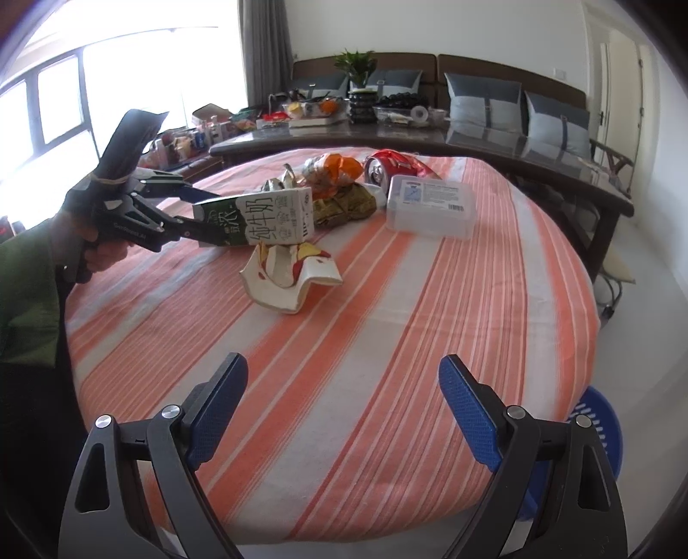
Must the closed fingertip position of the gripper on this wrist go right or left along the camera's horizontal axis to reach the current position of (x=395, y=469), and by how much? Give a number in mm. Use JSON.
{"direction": "right", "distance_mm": 24}

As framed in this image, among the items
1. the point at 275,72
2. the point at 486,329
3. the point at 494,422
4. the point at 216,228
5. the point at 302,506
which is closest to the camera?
the point at 494,422

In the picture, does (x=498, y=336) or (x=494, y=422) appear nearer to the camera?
(x=494, y=422)

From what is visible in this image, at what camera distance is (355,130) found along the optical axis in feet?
2.163

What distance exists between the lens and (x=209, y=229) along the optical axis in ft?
0.690

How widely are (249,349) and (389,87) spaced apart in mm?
2075

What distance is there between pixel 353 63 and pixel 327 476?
98.0 cm

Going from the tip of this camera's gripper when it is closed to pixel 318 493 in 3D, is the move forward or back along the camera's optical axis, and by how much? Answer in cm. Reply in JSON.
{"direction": "back", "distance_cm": 3.7}

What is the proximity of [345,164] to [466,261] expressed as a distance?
0.479ft

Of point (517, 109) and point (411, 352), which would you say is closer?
point (411, 352)

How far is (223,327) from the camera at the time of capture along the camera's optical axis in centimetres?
17.4

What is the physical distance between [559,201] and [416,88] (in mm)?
1398

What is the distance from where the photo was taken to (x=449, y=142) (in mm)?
517

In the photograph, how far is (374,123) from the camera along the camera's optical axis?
0.774 m

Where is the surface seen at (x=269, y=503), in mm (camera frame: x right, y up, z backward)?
(-33, -102, -88)

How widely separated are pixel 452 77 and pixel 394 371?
2.119m

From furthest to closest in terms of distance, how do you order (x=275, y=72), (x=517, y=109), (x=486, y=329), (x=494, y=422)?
1. (x=275, y=72)
2. (x=517, y=109)
3. (x=486, y=329)
4. (x=494, y=422)

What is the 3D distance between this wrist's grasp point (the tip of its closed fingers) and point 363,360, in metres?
0.025

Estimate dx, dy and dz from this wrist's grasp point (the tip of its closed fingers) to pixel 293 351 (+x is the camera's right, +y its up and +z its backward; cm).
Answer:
(-3.0, -0.5, -2.8)

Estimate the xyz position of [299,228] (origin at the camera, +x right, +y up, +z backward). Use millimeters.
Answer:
(-34, 45, -214)

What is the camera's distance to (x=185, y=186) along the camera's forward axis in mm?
240

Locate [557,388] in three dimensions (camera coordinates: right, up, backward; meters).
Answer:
(0.132, -0.064, -0.113)

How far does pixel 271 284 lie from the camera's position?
0.621 ft

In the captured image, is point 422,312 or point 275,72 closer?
point 422,312

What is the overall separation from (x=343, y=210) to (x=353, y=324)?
0.143m

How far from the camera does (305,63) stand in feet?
5.822

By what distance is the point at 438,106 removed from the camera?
1.583 metres
